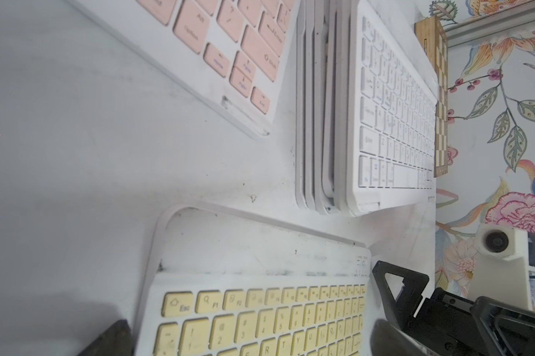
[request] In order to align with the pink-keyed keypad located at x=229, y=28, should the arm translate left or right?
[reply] Left.
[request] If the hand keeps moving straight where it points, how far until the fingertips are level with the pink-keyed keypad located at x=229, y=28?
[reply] 8.6 cm.
